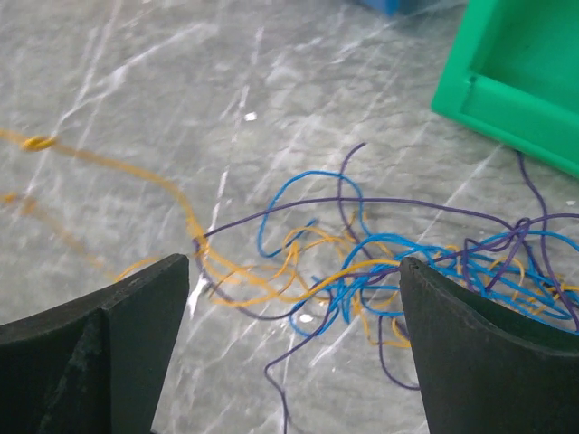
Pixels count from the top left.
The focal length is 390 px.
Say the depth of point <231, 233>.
11.1 in
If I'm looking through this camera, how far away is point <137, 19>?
12.0 in
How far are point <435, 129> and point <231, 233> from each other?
6.0 in
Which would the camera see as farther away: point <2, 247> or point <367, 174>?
Point <2, 247>
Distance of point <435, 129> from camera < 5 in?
No
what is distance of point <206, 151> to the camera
11.3 in
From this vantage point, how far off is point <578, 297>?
8.1 in
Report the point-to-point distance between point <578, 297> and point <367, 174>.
5.4 in
